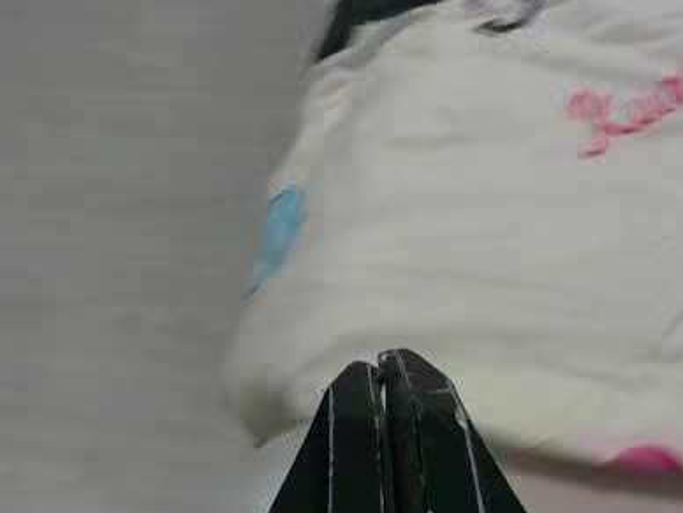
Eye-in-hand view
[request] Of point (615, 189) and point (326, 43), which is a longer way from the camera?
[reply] Point (326, 43).
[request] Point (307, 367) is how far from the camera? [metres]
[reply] Around 0.425 metres.
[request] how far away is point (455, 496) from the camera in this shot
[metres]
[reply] Around 0.072 metres.
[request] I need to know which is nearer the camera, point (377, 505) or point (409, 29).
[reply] Point (377, 505).
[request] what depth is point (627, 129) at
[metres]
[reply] Around 0.462 metres.
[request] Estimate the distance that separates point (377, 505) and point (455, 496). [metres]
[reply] Around 0.008 metres.
